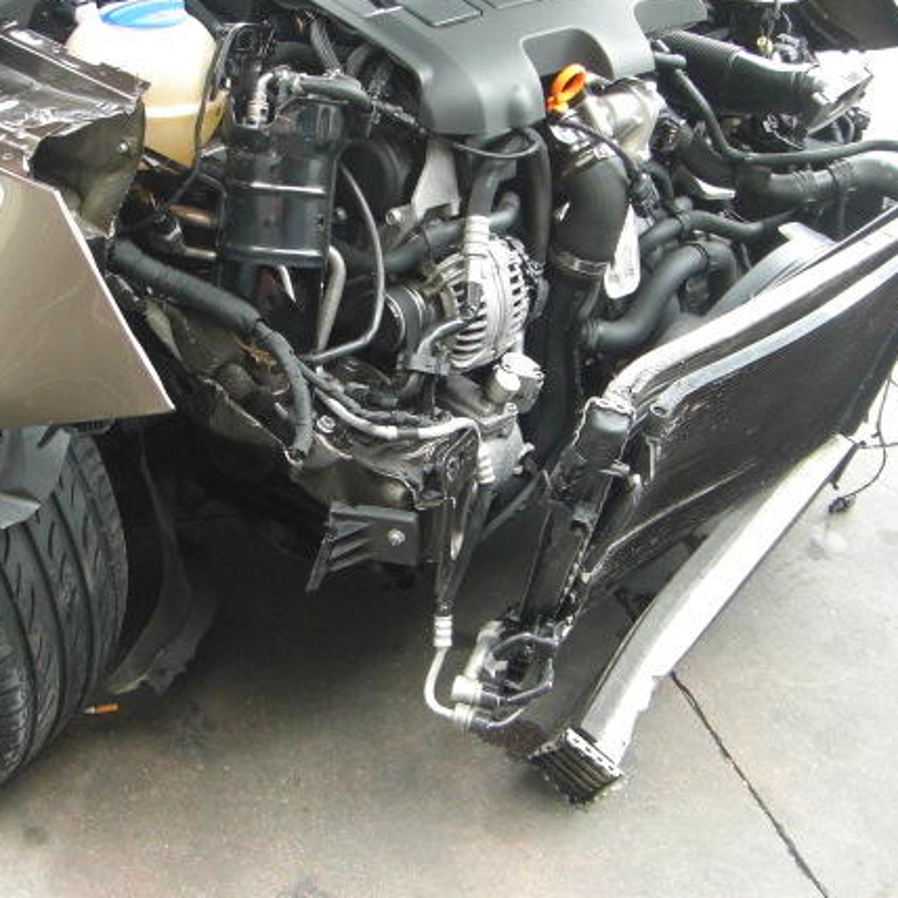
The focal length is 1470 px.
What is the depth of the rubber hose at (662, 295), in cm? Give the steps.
Edges: (588, 351), (725, 244)
Actual size: about 19.9 cm
Size in pixels = sqrt((725 - 588)^2 + (351 - 244)^2) = 174 px
Distance = focal length * actual size / size in pixels = 1470 * 19.9 / 174 = 168.1 cm
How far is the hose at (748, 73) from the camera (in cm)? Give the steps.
Edges: (661, 41), (820, 86)
Actual size: about 20.7 cm
Size in pixels = sqrt((820 - 661)^2 + (86 - 41)^2) = 165 px
Distance = focal length * actual size / size in pixels = 1470 * 20.7 / 165 = 184.4 cm
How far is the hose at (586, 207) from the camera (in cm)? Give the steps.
Edges: (608, 153), (590, 276)
Actual size: about 14.0 cm
Size in pixels = sqrt((608 - 590)^2 + (276 - 153)^2) = 124 px
Distance = focal length * actual size / size in pixels = 1470 * 14.0 / 124 = 166.0 cm
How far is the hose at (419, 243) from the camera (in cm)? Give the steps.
Edges: (345, 263), (518, 214)
Actual size: about 20.1 cm
Size in pixels = sqrt((518 - 345)^2 + (263 - 214)^2) = 180 px
Distance = focal length * actual size / size in pixels = 1470 * 20.1 / 180 = 164.2 cm
